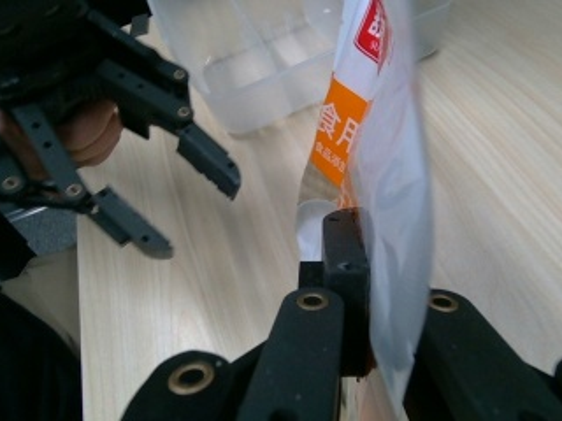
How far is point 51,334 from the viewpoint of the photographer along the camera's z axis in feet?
1.21

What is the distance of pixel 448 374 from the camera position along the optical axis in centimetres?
5.3

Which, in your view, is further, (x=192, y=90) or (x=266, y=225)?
(x=192, y=90)

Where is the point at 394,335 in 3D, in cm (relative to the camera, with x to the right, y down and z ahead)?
(2.1, 2.3, 6.9)

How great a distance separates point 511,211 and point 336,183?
152mm

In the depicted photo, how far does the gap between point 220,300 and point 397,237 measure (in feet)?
0.65

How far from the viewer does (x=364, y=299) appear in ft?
0.25

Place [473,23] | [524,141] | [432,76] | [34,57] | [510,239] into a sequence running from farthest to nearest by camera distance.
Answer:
[473,23]
[432,76]
[524,141]
[510,239]
[34,57]

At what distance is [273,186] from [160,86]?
0.12 meters

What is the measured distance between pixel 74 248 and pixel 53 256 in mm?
22

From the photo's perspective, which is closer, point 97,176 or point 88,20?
point 88,20

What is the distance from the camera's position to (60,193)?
0.17m

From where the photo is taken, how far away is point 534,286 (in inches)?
8.19

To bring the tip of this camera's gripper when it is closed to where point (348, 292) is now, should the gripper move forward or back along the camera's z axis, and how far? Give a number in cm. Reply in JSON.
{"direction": "back", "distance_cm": 3.5}

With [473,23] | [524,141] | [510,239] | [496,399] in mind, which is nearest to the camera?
[496,399]

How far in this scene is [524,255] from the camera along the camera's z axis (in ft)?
0.72

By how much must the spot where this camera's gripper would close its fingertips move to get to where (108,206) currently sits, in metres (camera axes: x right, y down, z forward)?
(-0.093, -0.008, 0.060)

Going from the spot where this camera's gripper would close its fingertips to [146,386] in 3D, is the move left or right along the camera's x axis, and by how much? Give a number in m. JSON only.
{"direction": "left", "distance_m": 0.038}

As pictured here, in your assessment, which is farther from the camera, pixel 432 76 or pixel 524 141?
pixel 432 76

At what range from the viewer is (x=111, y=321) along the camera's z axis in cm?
26.2

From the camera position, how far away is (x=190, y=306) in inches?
10.06

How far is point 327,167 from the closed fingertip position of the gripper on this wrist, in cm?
5.5

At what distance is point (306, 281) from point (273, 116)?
0.25m

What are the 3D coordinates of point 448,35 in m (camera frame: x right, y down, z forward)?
(0.160, -0.167, 0.350)

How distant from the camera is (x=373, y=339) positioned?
0.07 m

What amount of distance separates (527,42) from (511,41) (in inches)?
0.52

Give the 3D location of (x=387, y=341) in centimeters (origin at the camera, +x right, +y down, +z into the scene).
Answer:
(2.0, 2.5, 7.0)
